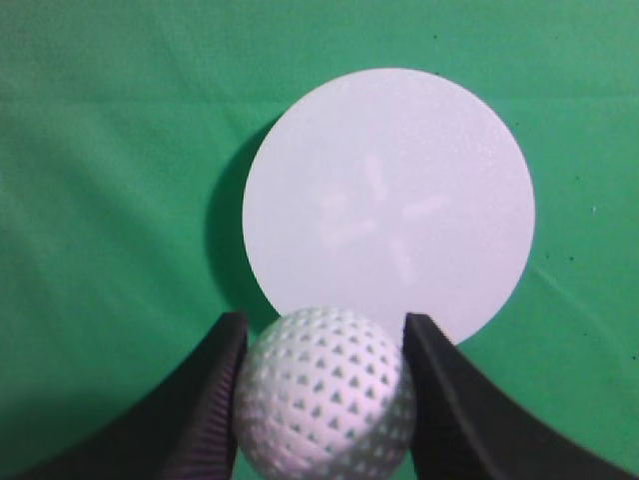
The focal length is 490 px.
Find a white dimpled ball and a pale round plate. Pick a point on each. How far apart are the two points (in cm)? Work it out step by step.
White dimpled ball: pixel (324, 409), depth: about 8.9 cm
Pale round plate: pixel (389, 199), depth: about 20.5 cm
Offset in the image plane: about 5.2 cm
Depth offset = 20.5 - 8.9 = 11.6 cm
Straight-line distance = sqrt(offset in the image plane^2 + depth offset^2) = sqrt(5.2^2 + 11.6^2) = 12.7 cm
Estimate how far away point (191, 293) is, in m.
0.224
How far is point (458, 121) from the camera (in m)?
0.202
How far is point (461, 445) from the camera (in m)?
0.071
